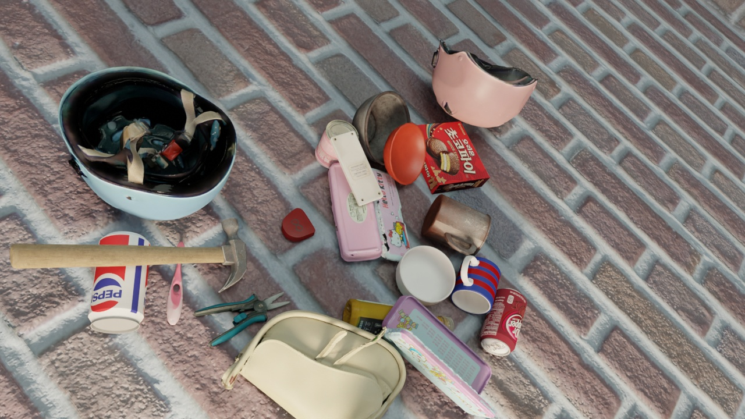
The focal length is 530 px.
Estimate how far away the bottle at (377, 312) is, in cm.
89.4
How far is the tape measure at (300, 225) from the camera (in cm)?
93.8
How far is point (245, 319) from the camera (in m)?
0.81
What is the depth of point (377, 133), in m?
1.04
